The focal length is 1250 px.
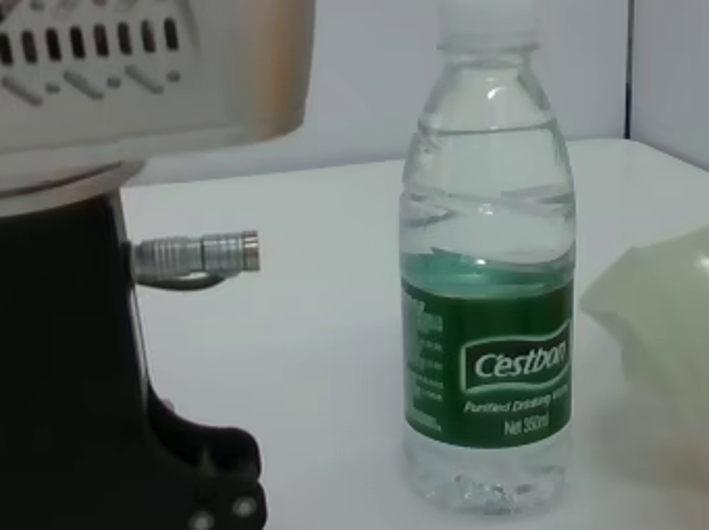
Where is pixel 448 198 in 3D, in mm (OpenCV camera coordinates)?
(30, -21, 400)

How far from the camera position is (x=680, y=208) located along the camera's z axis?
761 millimetres

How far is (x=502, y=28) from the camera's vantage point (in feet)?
1.265

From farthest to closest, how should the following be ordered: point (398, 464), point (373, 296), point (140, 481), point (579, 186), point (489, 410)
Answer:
point (579, 186) → point (373, 296) → point (398, 464) → point (489, 410) → point (140, 481)

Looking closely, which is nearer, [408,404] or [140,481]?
[140,481]

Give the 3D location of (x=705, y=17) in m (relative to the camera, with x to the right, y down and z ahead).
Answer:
(0.232, -0.164, 0.814)

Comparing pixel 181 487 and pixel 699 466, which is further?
pixel 699 466

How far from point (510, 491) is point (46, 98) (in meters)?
0.261

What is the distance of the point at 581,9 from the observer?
892mm

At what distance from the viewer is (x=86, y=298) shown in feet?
0.844

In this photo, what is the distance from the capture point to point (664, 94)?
87.8 cm

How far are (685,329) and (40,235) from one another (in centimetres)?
33.0

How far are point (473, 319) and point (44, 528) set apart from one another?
0.561 feet

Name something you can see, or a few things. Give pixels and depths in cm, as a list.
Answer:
- bottle (489, 339): 40.6 cm

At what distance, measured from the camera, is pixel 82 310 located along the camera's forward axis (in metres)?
0.258

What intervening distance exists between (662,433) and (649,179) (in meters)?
0.366

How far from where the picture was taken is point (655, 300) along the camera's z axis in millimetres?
505

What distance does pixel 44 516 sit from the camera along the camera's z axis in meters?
0.271
